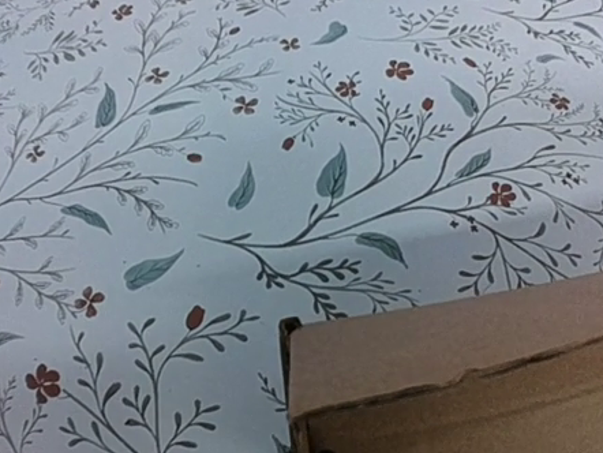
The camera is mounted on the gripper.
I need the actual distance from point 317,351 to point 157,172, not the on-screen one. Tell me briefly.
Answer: It's about 17.1 cm.
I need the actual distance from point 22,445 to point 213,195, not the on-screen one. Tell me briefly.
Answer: My estimate is 15.6 cm.
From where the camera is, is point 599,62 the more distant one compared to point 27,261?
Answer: yes
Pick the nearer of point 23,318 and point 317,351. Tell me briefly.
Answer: That would be point 317,351.
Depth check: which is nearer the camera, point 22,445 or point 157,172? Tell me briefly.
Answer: It looks like point 22,445 is nearer.
